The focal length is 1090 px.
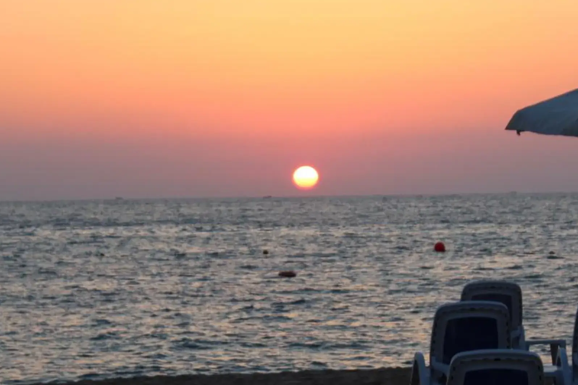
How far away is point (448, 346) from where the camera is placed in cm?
808

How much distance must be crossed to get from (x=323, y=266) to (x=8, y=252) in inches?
920

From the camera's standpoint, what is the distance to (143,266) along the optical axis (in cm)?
5284

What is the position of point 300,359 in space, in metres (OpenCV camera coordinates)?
(0.21, 3.13, 20.35)

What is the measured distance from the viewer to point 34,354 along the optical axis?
21.8 m

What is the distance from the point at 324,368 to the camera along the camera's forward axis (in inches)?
723

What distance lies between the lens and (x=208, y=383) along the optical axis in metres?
10.7

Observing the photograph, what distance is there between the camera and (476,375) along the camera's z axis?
639cm

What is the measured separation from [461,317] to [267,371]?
31.6ft

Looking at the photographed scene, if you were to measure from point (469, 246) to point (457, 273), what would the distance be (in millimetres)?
22535

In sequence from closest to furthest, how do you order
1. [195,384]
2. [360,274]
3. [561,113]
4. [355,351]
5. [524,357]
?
[524,357]
[561,113]
[195,384]
[355,351]
[360,274]

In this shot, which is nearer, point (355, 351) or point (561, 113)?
point (561, 113)

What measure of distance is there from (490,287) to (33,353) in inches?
570

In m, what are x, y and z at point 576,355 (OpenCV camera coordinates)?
(2.25, 1.27, 8.43)

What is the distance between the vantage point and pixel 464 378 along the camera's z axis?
6395 millimetres

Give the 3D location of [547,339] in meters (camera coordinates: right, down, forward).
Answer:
(2.34, 1.33, 9.78)

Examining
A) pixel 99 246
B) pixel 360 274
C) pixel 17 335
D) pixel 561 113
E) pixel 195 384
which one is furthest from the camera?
pixel 99 246

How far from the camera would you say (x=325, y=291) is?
3666cm

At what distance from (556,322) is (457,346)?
61.2 feet

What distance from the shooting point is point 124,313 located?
3024cm

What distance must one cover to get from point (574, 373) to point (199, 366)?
11803 mm

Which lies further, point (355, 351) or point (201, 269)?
point (201, 269)

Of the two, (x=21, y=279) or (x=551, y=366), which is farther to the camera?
(x=21, y=279)
